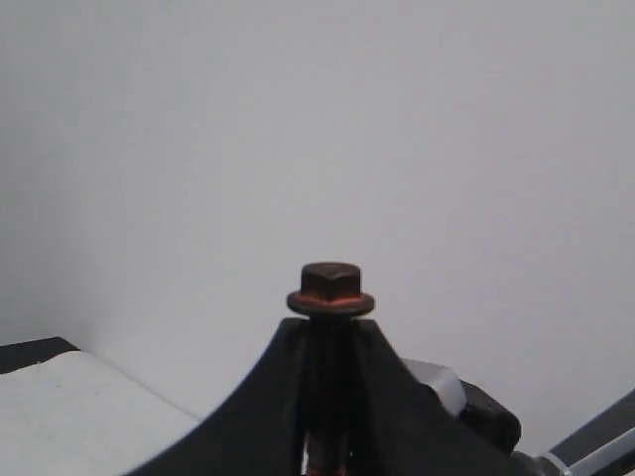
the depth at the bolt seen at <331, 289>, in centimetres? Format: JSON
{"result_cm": 11.0}
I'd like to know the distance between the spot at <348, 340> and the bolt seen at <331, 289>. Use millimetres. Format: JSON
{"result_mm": 12}
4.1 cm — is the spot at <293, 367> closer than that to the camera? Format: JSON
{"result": false}
